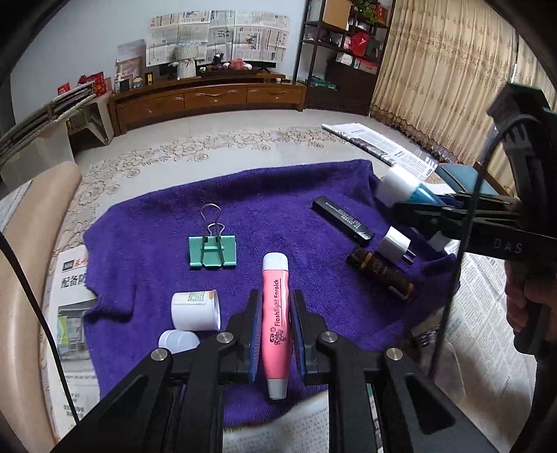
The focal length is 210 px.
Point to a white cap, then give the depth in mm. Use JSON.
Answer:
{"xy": [178, 341], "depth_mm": 118}

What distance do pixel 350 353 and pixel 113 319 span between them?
156 millimetres

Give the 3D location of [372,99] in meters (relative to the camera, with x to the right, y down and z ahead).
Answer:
(1.267, -1.870, 2.133)

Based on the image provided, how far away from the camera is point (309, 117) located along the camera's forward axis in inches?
70.88

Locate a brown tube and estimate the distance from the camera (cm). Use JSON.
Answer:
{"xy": [381, 275], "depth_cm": 18.7}

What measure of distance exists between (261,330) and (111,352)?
10.7 centimetres

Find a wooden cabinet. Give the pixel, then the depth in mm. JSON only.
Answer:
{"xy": [209, 97], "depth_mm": 1481}

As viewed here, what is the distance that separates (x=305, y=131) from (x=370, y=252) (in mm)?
341

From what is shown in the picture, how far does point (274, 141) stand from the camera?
37.7cm

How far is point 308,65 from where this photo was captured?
5.829 feet

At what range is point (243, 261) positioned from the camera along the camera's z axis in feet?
0.629

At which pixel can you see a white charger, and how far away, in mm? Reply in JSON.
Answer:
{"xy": [394, 245], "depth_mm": 196}

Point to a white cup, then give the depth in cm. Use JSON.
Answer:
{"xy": [195, 310], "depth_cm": 13.1}

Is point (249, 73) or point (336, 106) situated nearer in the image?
point (249, 73)

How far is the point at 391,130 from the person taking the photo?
207.9cm

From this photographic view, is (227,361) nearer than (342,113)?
Yes

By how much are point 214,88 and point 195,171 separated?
1717 millimetres

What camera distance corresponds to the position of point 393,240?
0.646 ft

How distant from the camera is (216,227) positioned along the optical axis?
213mm

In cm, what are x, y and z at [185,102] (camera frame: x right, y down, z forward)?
(-76.9, -119.0, 142.2)

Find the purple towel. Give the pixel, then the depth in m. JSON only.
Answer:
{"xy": [278, 208], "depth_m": 0.243}

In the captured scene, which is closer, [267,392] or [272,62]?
[267,392]

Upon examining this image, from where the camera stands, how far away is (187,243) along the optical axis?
0.639 ft
